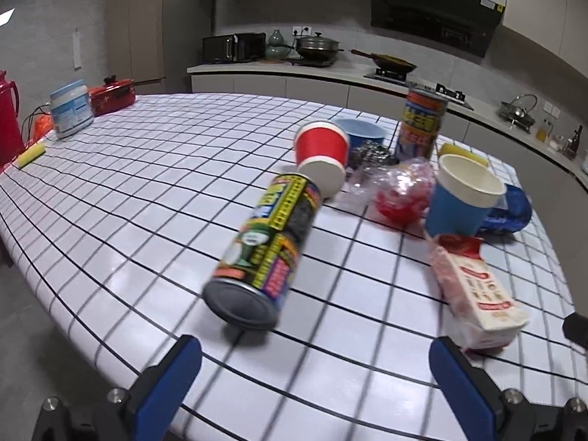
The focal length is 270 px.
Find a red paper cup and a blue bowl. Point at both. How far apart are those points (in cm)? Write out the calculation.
Red paper cup: at (321, 145), depth ≈ 27.8 cm
Blue bowl: at (360, 131), depth ≈ 35.8 cm
Gap in the image plane ≈ 8.6 cm
Depth gap = 35.8 − 27.8 = 8.0 cm
Distance = √(gap in the image plane² + depth gap²) = √(8.6² + 8.0²) = 11.7 cm
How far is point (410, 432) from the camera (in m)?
0.137
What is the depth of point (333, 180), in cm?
27.7
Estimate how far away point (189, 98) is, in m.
0.626
